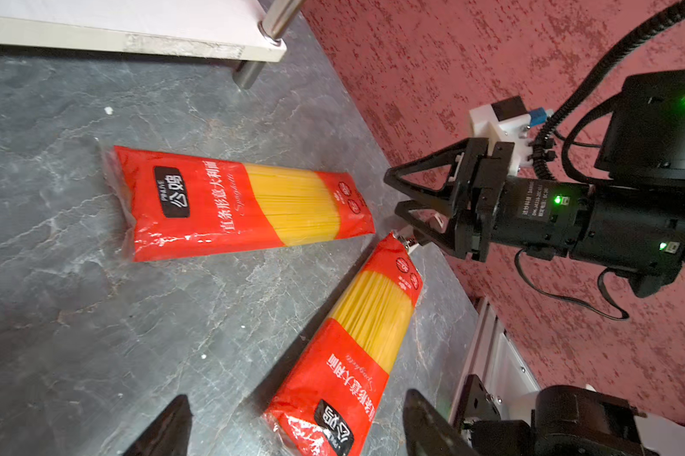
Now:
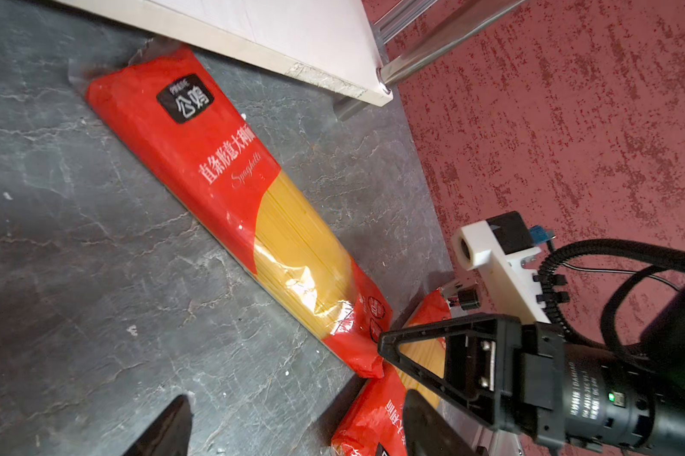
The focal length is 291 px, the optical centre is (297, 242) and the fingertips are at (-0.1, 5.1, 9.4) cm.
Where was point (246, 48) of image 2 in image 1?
[47, 31]
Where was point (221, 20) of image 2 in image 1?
out of view
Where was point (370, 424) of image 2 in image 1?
[309, 382]
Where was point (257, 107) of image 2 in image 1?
[127, 97]
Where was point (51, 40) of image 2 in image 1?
out of view
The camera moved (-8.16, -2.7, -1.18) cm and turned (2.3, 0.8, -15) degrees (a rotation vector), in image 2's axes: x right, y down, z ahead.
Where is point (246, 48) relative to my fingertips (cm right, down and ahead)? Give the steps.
Match in image 1: (47, 31)
Lens distortion: small
With the camera's turn undone = (47, 31) rotated by (-2.3, -0.8, 15) degrees = (109, -10)
Disparity in x = 109 - 246 = -137 px
Pixels from centre = 109 - 297 = -188 px
Depth = (focal length · move right - pixels from centre · move ahead) / disparity = (291 · (-8.16) - (-188) · (-1.18)) / (-137) = (-2374.56 - 221.84) / (-137) = -2596.4 / (-137) = 19.0 cm
Right of the camera ≈ -3.3 cm
Down from the camera ≈ -11.9 cm
From the fingertips = (right, down, depth) - fingertips = (-3.3, -11.9, 19.0) - (-0.1, 5.1, 9.4) = (-3.2, -17.0, 9.6) cm
Is that point where the fingertips would close? no
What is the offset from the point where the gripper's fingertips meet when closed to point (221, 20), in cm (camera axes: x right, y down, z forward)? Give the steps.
Match in image 1: out of view, so can't triangulate
Depth ≈ 16.6 cm
Right of the camera ≈ -4.4 cm
Down from the camera ≈ -11.9 cm
From the fingertips = (right, down, depth) - fingertips = (-4.4, -11.9, 16.6) - (-0.1, 5.1, 9.4) = (-4.3, -17.0, 7.2) cm
Is that point where the fingertips would close? no
